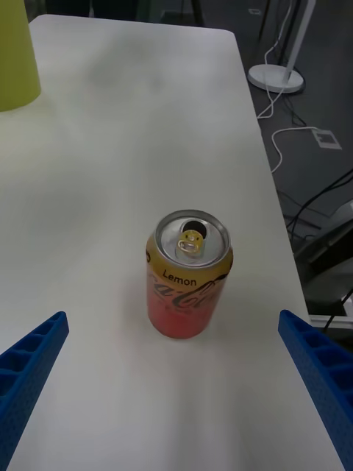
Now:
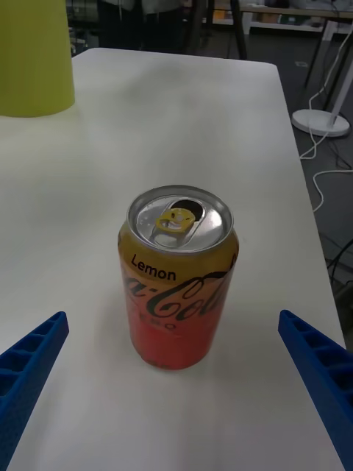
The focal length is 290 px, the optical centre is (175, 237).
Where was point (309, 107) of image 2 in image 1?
[264, 62]
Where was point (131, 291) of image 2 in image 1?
[159, 292]
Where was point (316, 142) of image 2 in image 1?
[273, 99]
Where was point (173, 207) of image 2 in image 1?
[185, 228]
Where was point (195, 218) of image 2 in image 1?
[203, 237]
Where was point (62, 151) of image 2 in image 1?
[43, 149]
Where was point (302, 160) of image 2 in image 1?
[260, 120]
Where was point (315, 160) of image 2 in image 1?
[272, 118]
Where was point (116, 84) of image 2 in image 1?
[78, 64]
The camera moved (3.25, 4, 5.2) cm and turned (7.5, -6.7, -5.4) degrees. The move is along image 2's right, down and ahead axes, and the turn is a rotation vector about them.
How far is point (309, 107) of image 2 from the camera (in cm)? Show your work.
Same point in image 1: (264, 62)
Lens distortion: small
Corrected for the turn = (264, 62) rotated by (-7.5, 6.7, 5.4) degrees = (310, 114)
Parallax in y = 114 - 107 = 7 px, too small to triangulate
Estimated depth ~ 280.4 cm
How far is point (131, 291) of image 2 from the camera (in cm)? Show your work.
Same point in image 1: (159, 292)
Lens distortion: small
Corrected for the turn = (159, 292) rotated by (-7.5, 6.7, 5.4) degrees = (186, 332)
Parallax in x = 186 - 131 = 55 px
Pixels from centre = 186 - 175 = 11 px
Depth = (focal length * move right - pixels from centre * move ahead) / parallax = (290 * 3.25 - 11 * 5.2) / 55 = (942.5 - 57.2) / 55 = 885.3 / 55 = 16.1 cm
